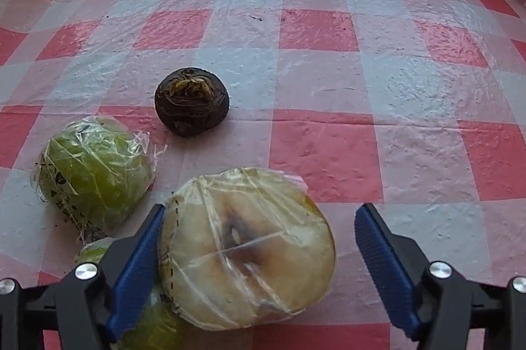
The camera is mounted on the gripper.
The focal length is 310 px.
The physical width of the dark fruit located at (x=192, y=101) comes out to 3.9cm.
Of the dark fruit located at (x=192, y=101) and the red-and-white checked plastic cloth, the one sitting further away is the red-and-white checked plastic cloth.
